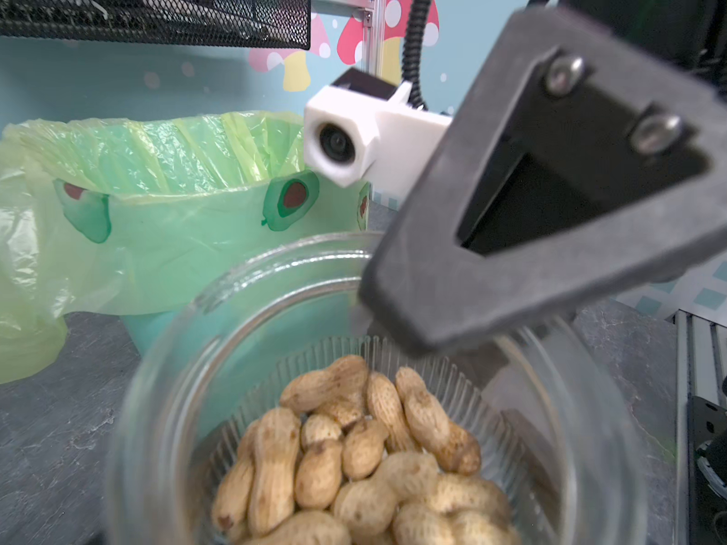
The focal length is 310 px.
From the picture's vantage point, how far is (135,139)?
11.05 inches

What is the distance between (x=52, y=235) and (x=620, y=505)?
0.225 meters

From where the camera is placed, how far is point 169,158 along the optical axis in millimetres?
300

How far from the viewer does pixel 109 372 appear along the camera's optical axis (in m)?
0.375

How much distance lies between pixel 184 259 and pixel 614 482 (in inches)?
7.36

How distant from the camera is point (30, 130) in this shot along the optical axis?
20.6 centimetres

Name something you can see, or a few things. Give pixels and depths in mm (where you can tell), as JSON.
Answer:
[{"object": "open jar", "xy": [162, 425], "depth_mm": 72}, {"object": "moldy peanuts", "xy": [350, 452]}]

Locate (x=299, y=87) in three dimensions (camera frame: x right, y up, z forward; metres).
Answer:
(-0.138, 0.377, 0.654)

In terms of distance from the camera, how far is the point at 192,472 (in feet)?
0.233

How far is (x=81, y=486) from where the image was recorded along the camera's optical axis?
281 mm

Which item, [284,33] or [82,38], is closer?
[82,38]

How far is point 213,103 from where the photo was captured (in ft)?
1.786

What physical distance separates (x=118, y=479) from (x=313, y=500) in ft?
0.133

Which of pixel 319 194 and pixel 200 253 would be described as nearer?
pixel 200 253

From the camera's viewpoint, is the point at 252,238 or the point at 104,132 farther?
the point at 104,132

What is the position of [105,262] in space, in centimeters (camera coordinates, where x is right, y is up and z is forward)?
(-12.1, 0.4, 14.5)

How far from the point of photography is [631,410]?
370 millimetres

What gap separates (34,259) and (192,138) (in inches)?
7.71
